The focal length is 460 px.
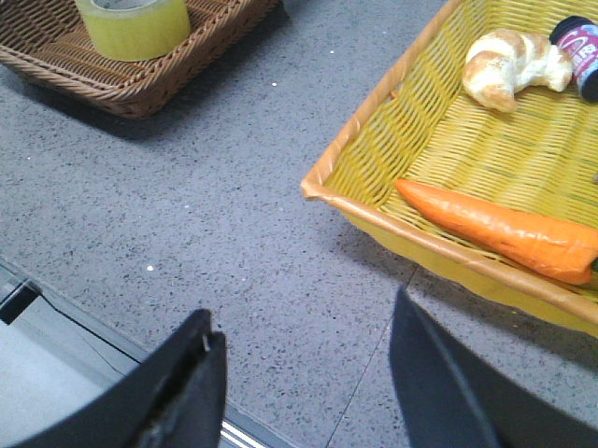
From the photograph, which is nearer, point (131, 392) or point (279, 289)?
point (131, 392)

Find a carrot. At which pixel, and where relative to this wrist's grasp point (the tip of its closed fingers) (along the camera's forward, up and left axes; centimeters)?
[500, 227], offset (19.5, 2.2, -13.4)

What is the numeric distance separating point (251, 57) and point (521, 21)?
290mm

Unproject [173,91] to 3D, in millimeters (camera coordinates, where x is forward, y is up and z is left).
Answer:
(450, 118, 120)

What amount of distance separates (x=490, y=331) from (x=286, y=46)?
1.234ft

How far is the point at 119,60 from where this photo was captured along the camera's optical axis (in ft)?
1.637

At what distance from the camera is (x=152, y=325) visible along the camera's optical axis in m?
0.326

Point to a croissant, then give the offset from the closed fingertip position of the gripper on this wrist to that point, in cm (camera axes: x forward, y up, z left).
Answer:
[509,61], offset (30.0, 16.9, -18.9)

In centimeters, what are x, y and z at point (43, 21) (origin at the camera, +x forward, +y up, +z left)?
(52.3, 21.6, 28.5)

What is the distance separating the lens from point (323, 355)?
1.016ft

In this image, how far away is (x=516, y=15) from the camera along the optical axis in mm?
487

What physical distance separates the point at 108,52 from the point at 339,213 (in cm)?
31.3

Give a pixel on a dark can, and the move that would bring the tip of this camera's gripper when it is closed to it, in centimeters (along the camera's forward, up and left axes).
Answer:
(584, 51), offset (30.8, 18.0, -26.1)

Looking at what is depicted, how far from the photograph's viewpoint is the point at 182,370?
8.5cm

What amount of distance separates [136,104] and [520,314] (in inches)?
13.92

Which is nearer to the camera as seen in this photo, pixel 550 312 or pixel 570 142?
pixel 550 312

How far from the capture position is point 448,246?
0.263 m

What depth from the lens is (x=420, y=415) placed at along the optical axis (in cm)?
9.3

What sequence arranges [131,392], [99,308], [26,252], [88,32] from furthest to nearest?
[88,32] → [26,252] → [99,308] → [131,392]

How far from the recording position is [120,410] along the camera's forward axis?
0.234 feet
